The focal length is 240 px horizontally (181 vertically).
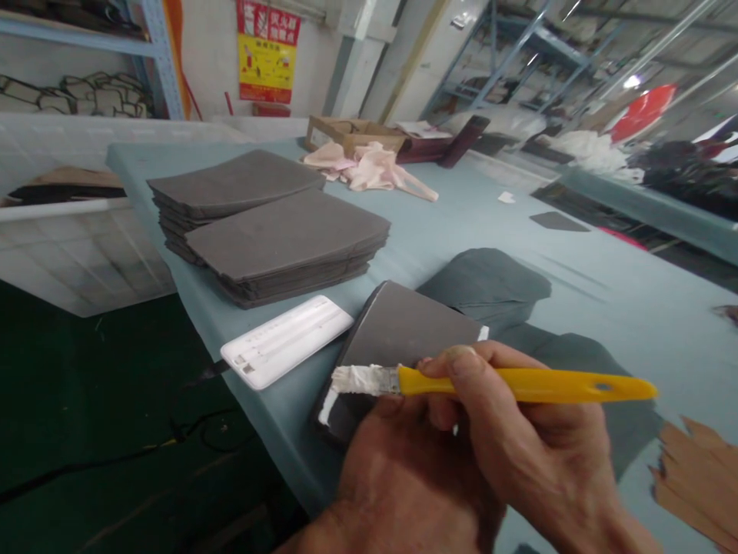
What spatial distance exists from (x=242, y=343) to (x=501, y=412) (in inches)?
8.13

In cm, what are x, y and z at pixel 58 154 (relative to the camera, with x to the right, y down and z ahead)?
(-115.6, -61.7, 70.0)

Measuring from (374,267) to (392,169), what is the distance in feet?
1.546

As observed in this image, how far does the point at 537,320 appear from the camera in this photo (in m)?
0.479

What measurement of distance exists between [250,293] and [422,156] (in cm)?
96.2

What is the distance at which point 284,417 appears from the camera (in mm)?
214

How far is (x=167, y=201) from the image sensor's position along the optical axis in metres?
0.223

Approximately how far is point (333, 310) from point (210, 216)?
19.8 centimetres

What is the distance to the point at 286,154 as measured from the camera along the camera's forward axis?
78.4 centimetres

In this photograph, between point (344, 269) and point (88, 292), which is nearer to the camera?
point (344, 269)

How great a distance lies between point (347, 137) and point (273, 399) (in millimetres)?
815

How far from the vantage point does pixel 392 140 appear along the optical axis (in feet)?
2.619

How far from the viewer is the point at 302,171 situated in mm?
360

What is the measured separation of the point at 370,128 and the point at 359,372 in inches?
40.97

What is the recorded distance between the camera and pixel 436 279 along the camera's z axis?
38.4cm

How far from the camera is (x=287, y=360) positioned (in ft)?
0.752

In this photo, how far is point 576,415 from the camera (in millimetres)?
139

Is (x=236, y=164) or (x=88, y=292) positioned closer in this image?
(x=236, y=164)

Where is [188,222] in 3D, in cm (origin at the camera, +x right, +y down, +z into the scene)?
(-19.8, -8.0, 23.4)

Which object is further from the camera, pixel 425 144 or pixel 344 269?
pixel 425 144

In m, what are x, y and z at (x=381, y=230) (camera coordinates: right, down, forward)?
(0.012, -0.074, 0.306)
